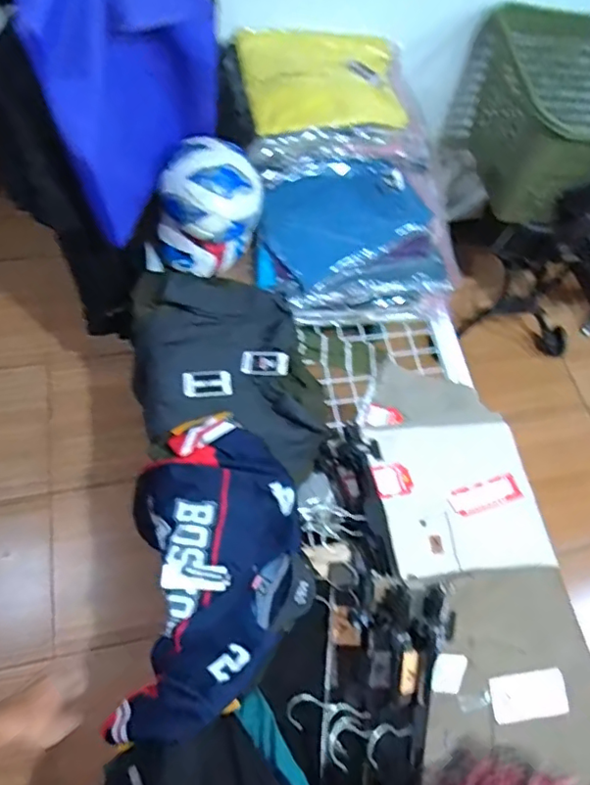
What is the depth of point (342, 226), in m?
1.188
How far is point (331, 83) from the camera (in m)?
1.218
